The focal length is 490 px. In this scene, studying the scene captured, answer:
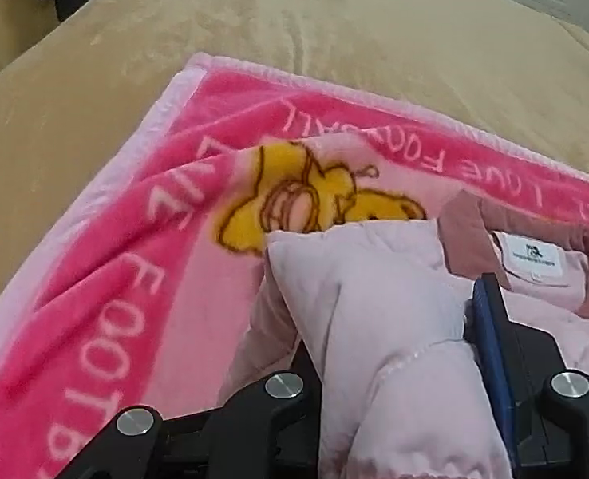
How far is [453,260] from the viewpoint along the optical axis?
45.6cm

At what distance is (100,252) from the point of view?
419mm

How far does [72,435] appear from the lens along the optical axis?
0.319 meters

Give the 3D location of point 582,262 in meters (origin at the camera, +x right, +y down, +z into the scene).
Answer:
(0.334, 0.035, 0.509)

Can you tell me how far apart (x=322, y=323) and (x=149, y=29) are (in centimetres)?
77.0

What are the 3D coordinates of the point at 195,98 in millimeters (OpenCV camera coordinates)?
(-131, -173, 604)

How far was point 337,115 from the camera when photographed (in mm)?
628

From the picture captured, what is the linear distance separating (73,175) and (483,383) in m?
0.509

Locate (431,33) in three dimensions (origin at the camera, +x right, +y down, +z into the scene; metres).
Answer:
(0.289, -0.454, 0.983)

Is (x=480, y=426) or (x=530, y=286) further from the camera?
(x=530, y=286)

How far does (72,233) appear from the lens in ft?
1.400

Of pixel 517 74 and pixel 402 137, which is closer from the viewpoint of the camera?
pixel 402 137

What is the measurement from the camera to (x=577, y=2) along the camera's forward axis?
205.9 centimetres

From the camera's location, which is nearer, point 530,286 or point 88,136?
point 530,286

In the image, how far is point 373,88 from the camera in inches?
29.74

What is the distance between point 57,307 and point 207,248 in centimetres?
15.5

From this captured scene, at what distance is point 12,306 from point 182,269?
0.164m

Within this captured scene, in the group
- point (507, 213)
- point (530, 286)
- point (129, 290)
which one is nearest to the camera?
point (129, 290)

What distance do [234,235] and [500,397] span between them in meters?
0.411

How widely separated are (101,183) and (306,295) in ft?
1.390

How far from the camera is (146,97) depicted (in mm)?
616

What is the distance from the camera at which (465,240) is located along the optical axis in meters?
0.468

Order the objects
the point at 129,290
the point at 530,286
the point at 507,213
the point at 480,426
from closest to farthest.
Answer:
the point at 480,426
the point at 129,290
the point at 530,286
the point at 507,213
